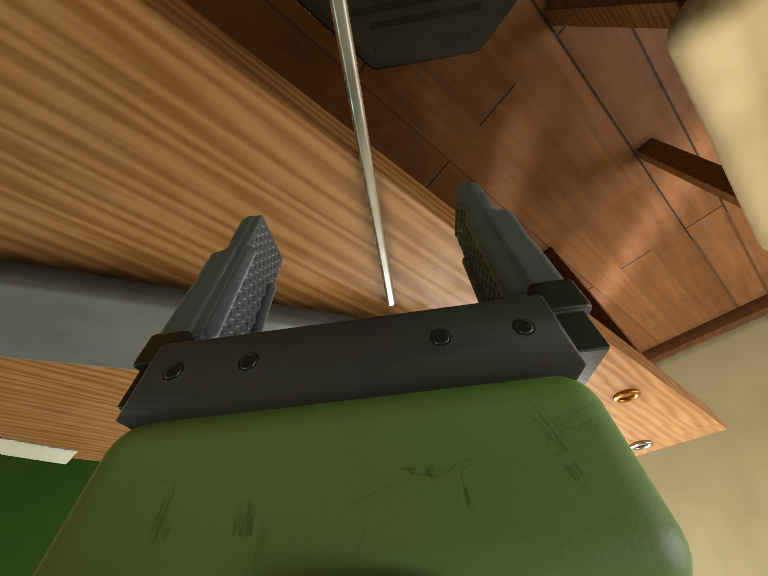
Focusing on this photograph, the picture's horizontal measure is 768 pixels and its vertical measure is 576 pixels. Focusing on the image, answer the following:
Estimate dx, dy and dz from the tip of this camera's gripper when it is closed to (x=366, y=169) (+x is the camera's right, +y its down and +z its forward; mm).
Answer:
(-3, -59, 74)

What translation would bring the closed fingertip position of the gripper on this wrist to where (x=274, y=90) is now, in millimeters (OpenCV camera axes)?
(-66, -106, 53)

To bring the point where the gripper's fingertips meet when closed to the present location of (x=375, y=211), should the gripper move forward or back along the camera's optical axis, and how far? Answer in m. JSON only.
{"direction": "forward", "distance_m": 0.099}

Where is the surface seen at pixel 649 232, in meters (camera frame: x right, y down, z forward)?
(1.103, -0.231, 1.200)

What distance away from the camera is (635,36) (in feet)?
2.51

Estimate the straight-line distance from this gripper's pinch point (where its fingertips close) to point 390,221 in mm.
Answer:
119

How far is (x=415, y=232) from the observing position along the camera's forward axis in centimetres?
27.4

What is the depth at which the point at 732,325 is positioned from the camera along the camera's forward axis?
1.58m

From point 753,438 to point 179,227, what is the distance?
8.425 ft

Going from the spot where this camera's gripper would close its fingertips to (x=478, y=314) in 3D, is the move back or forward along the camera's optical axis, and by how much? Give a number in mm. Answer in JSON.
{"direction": "back", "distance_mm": 84}

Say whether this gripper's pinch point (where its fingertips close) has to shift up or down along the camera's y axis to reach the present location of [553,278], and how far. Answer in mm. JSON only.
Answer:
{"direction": "down", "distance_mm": 30}

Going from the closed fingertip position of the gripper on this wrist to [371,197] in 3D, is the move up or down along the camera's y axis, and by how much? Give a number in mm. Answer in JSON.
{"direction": "up", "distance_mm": 42}

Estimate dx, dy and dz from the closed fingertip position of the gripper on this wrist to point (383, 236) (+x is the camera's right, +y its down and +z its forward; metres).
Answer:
(0.010, -0.015, 0.117)

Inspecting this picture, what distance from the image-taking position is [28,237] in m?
0.26

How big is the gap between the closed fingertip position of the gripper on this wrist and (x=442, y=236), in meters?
0.15

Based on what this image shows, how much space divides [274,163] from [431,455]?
236 millimetres

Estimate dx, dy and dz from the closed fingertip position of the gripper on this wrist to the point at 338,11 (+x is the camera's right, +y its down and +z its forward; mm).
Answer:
(-15, -123, 14)

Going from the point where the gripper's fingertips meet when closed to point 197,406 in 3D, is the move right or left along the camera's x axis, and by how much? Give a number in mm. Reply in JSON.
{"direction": "left", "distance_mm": 27}

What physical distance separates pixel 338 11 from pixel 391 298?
233mm

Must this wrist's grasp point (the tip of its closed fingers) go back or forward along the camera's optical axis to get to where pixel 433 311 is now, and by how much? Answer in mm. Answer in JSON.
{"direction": "back", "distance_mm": 81}
